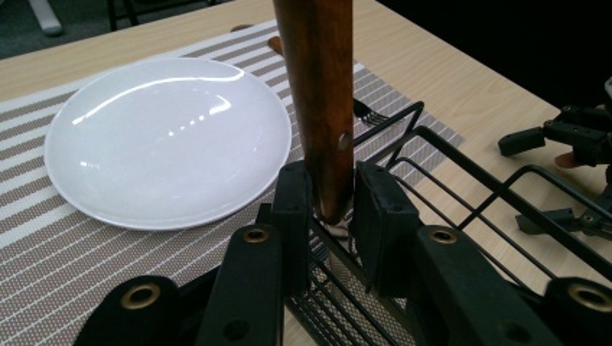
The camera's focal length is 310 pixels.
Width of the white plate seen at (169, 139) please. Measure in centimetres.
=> About 19.5 cm.
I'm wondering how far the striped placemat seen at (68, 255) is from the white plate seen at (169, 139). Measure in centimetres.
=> About 11.8 cm.
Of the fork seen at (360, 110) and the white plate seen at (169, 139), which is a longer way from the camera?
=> The fork.
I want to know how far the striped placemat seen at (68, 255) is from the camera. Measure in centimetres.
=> About 21.5 cm.
